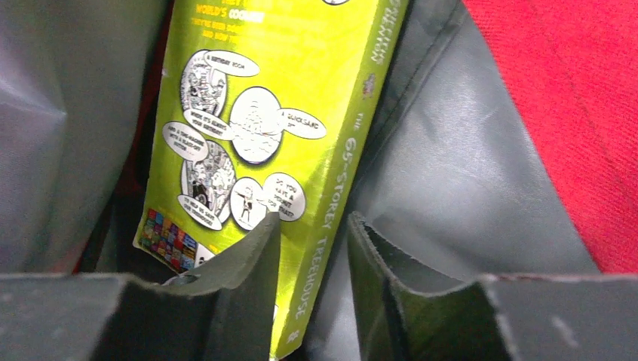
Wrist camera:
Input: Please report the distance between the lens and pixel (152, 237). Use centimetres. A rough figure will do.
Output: Depth: 18 centimetres.
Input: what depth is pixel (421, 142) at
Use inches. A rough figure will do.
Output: About 6 inches from the camera.
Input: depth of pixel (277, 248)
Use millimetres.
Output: The depth is 129 millimetres.
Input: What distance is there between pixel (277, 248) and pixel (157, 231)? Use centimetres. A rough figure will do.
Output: 9 centimetres or so.
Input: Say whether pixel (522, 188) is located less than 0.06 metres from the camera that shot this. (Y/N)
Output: N.
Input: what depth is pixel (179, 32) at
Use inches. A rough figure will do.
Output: I'd estimate 6 inches.
